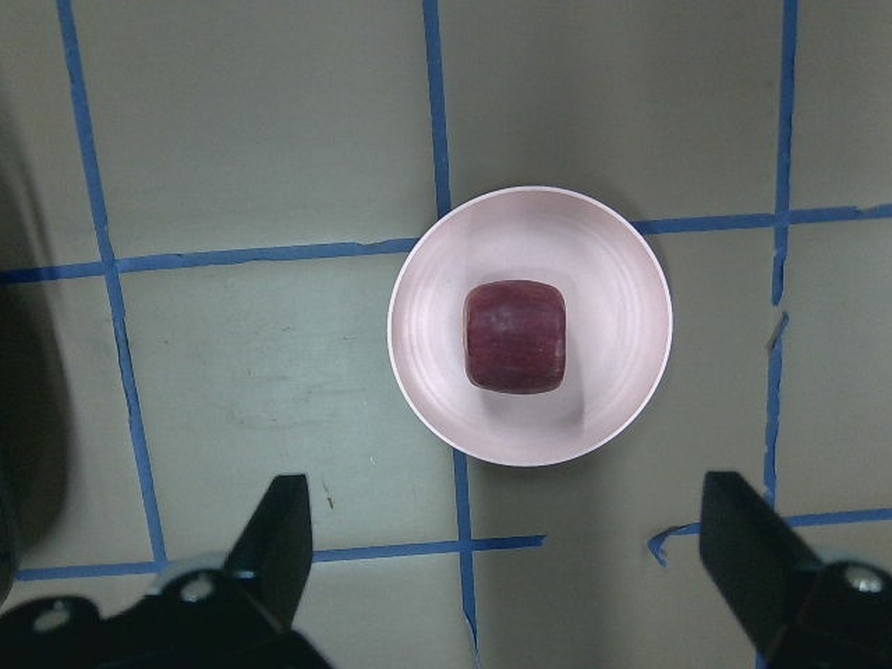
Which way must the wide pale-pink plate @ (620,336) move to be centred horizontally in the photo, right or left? left
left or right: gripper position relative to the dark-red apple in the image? left
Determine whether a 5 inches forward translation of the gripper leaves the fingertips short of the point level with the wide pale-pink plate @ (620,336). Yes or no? Yes
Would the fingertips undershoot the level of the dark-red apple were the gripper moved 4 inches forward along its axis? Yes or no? Yes
